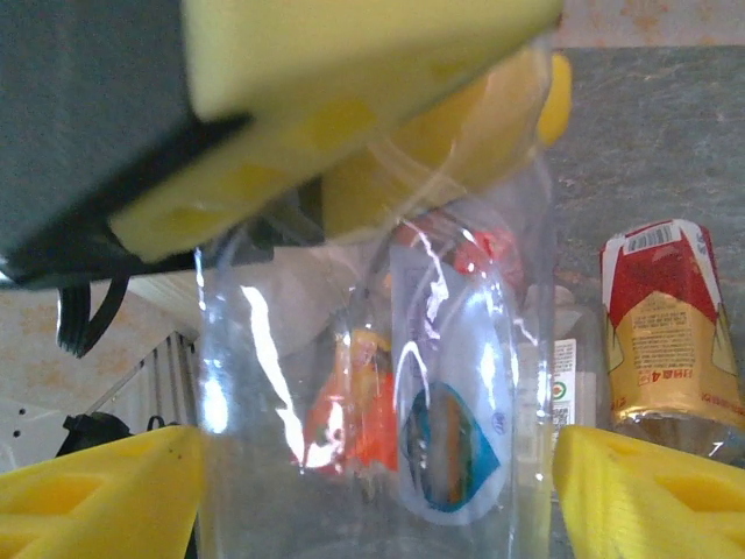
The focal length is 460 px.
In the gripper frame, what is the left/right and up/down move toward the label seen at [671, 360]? 0.161 m to the right and 0.077 m down
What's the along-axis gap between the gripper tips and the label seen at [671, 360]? 0.133 m
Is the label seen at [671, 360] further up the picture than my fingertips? yes
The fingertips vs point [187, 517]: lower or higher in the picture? higher
